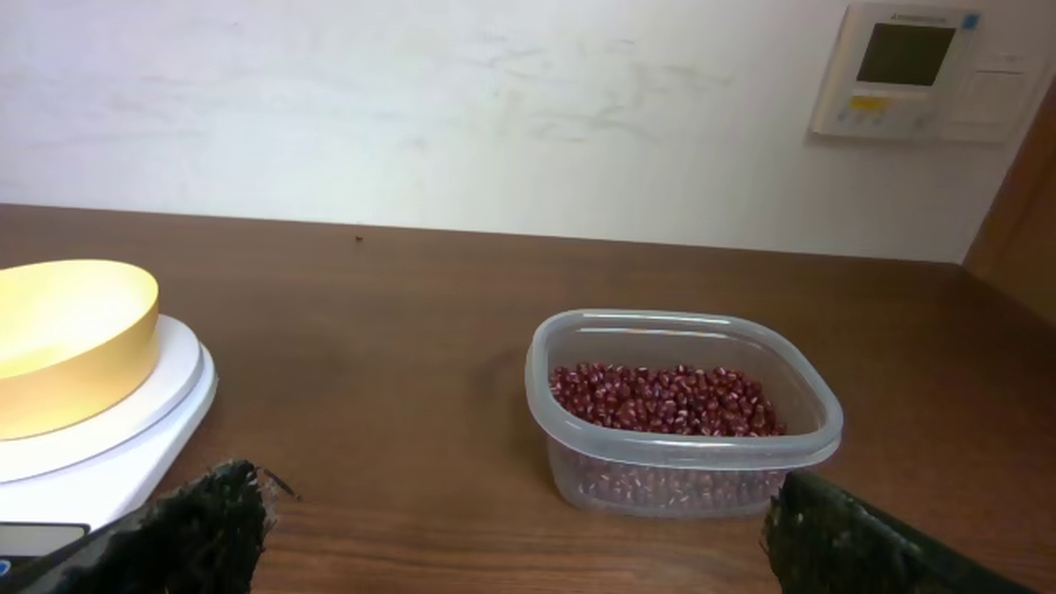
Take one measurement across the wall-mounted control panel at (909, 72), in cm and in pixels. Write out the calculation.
Actual span: about 13.7 cm
Edge pixels: (829, 67), (964, 76)
Span in pixels = sqrt((964 - 829)^2 + (76 - 67)^2) = 135 px
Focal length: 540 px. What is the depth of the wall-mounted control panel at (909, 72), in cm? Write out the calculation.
Distance = focal length * actual span / span in pixels = 540 * 13.7 / 135 = 54.8 cm
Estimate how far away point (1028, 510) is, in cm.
32.1
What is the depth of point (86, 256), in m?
0.505
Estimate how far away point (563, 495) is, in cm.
30.4
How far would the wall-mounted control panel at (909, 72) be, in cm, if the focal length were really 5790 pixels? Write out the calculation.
Distance = focal length * actual span / span in pixels = 5790 * 13.7 / 135 = 587.6 cm
